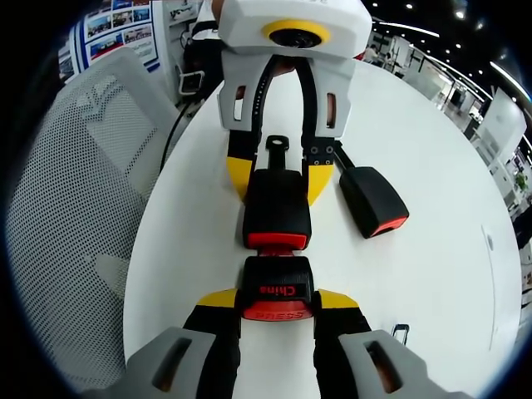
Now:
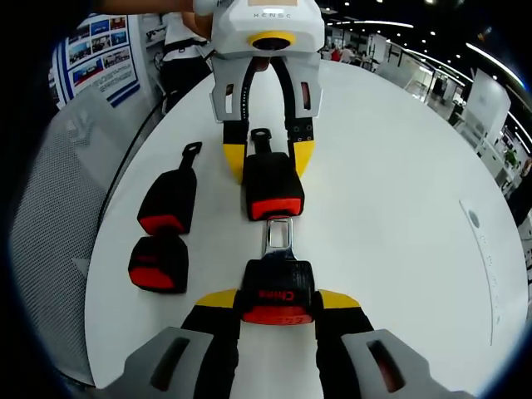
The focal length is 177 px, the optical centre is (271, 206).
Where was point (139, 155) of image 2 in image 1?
[189, 136]
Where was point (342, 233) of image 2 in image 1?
[416, 248]
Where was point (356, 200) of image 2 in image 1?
[421, 219]
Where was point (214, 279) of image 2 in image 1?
hidden
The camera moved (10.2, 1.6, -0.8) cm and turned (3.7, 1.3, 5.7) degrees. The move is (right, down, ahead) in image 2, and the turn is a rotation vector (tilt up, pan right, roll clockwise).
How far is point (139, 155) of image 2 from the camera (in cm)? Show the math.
In image 1: (189, 136)
Lens distortion: too large to triangulate
Depth by eye ~ 24.9 cm
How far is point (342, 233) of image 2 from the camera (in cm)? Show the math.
In image 1: (416, 248)
Lens distortion: too large to triangulate
Depth by eye ~ 16.2 cm
